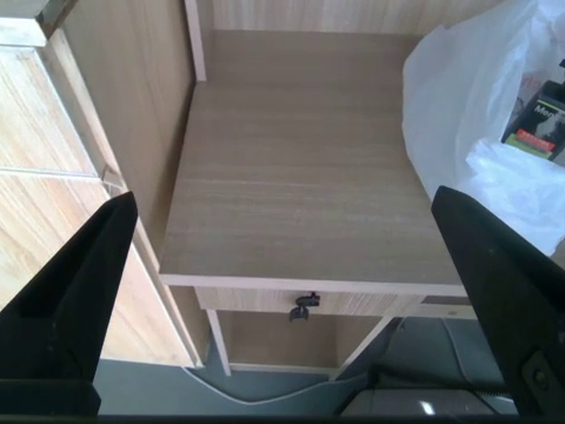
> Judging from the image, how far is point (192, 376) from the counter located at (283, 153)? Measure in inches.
About 28.6 in
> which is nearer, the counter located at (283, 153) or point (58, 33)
Point (58, 33)
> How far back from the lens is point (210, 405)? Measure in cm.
About 95.2 cm
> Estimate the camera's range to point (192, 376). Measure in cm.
About 98.4 cm
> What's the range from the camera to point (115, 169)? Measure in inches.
About 13.7 in
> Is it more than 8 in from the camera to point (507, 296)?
Nope
